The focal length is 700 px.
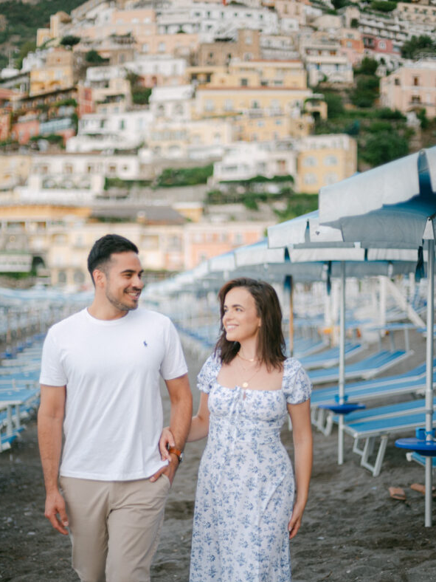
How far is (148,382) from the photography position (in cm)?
234

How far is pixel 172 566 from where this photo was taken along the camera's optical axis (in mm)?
3712

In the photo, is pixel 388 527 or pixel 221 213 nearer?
pixel 388 527

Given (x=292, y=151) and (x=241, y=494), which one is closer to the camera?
(x=241, y=494)

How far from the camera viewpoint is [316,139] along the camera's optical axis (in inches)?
2601

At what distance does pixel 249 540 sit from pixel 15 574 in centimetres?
201

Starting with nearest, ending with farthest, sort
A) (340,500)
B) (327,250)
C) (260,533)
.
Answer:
(260,533)
(340,500)
(327,250)

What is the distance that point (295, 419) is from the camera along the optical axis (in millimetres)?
2322

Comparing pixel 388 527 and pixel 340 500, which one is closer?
pixel 388 527

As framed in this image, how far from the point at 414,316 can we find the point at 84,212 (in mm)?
48811

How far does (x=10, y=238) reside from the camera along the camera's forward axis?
57.3 meters

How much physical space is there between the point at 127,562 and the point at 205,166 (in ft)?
213

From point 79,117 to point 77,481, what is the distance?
7669 centimetres

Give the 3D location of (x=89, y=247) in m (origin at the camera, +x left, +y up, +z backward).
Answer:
(9.89, 3.38, -53.57)

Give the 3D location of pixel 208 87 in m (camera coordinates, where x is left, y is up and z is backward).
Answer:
(1.01, 20.95, -72.91)

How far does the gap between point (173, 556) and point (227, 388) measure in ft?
6.41

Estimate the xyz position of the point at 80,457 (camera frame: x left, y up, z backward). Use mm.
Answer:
(465, -560, -2315)

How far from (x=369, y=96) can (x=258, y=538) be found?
3324 inches

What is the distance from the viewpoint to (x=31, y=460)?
6.49 metres

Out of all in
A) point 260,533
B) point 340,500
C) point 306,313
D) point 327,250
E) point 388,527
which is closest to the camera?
point 260,533

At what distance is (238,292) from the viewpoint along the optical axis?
2.43 m

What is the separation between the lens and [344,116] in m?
76.7

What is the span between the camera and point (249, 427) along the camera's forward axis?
227cm
